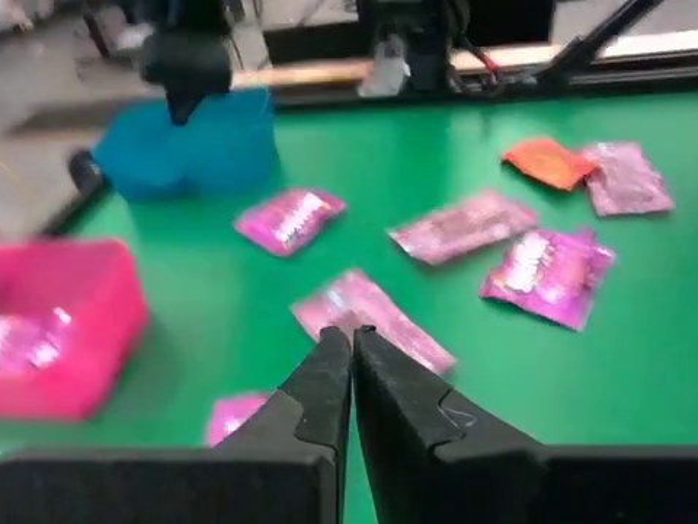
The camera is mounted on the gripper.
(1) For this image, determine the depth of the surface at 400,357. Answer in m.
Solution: 0.090 m
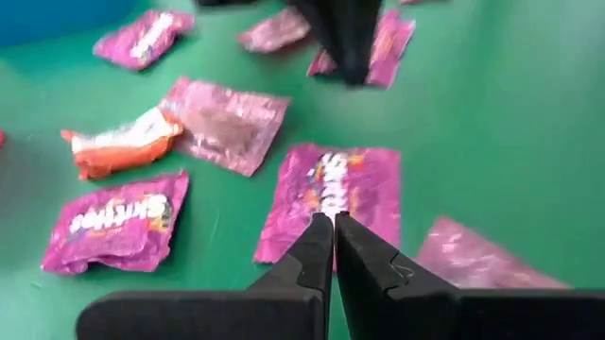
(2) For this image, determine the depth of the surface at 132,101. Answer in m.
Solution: 0.263 m
